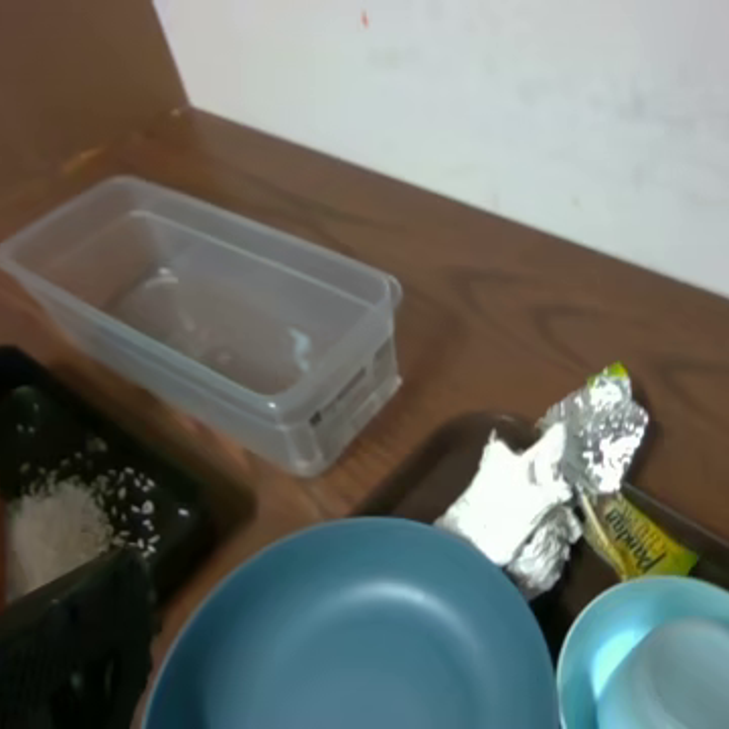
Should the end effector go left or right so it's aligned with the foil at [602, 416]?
From what I can see, right.
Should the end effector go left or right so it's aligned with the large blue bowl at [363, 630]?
From what I can see, left.
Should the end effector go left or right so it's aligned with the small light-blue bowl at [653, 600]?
From what I can see, right.
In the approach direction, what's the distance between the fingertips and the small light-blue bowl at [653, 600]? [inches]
Around 7.5 inches forward.
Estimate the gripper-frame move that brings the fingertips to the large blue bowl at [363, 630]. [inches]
The TCP reaches the large blue bowl at [363, 630] after a tool-frame translation of 2.4 inches left, 9.2 inches down and 8.4 inches forward.
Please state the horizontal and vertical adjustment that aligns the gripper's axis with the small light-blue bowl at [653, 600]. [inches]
It's 3.9 inches right and 7.4 inches down in the gripper's frame.
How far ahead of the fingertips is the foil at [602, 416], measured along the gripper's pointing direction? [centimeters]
About 31.0 centimeters.
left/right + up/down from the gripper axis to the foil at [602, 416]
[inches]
The alignment correction needed for the foil at [602, 416] in the gripper's own frame is 3.5 inches right and 5.6 inches down.
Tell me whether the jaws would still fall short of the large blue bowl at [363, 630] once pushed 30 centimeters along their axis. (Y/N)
N
